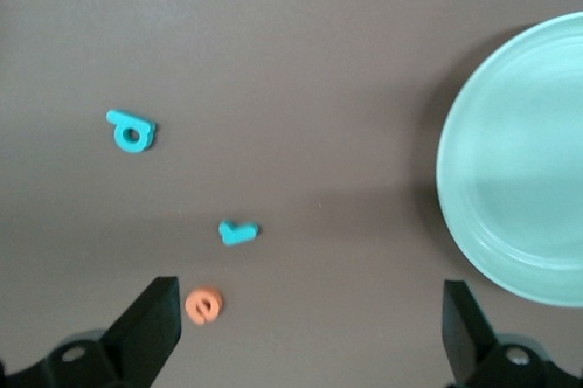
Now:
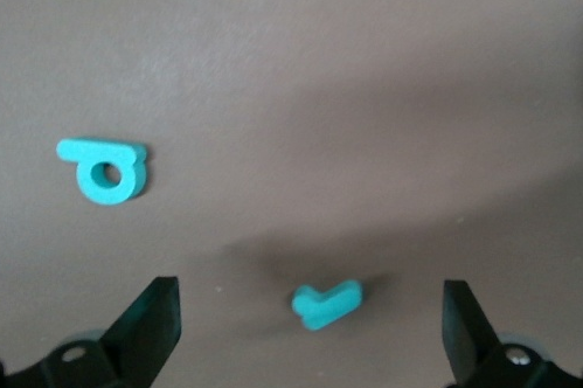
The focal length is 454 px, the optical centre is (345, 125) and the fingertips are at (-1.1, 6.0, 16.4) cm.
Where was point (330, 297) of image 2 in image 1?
[240, 228]
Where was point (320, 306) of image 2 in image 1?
[233, 233]
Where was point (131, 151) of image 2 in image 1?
[148, 126]
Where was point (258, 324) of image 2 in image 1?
[197, 235]
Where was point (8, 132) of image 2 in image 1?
[78, 96]
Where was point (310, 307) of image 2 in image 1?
[227, 232]
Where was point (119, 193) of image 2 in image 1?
[137, 147]
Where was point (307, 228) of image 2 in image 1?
[235, 188]
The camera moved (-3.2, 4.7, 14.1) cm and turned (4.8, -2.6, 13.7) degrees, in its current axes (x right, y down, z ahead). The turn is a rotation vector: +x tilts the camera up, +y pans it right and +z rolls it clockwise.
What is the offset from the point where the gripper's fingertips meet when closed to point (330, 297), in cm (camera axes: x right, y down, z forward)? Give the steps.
Same point in image 1: (240, 228)
Lens distortion: small
Corrected for the turn = (240, 228) rotated by (-4.8, 2.6, -13.7) degrees = (291, 288)
Disparity in x = 291 - 330 = -39 px
Pixels from centre = 291 - 345 = -54 px
Depth = (focal length · move right - pixels from centre · move ahead) / disparity = (454 · (-3.2) - (-54) · 14.1) / (-39) = (-1452.8 - (-761.4)) / (-39) = -691.4 / (-39) = 17.7 cm
Right of the camera = (x - centre x) · depth / focal length = (330 - 345) · 17.7 / 454 = -0.6 cm
Down from the camera = (y - centre y) · depth / focal length = (297 - 125) · 17.7 / 454 = 6.7 cm
From the fingertips = (right, down, depth) - fingertips = (-0.6, 6.7, 17.7) - (-1.1, 6.0, 16.4) = (0.5, 0.7, 1.3) cm
Is that point where the fingertips would close? maybe
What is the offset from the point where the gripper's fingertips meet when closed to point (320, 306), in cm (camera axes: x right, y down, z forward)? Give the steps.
Same point in image 1: (233, 233)
Lens distortion: small
Corrected for the turn = (233, 233) rotated by (-4.8, 2.6, -13.7) degrees = (286, 294)
Disparity in x = 286 - 320 = -34 px
Pixels from centre = 286 - 345 = -59 px
Depth = (focal length · move right - pixels from centre · move ahead) / disparity = (454 · (-3.2) - (-59) · 14.1) / (-34) = (-1452.8 - (-831.9)) / (-34) = -620.9 / (-34) = 18.3 cm
Right of the camera = (x - centre x) · depth / focal length = (320 - 345) · 18.3 / 454 = -1.0 cm
Down from the camera = (y - centre y) · depth / focal length = (306 - 125) · 18.3 / 454 = 7.3 cm
From the fingertips = (right, down, depth) - fingertips = (-1.0, 7.3, 18.3) - (-1.1, 6.0, 16.4) = (0.1, 1.3, 1.9) cm
Is that point where the fingertips would close? no
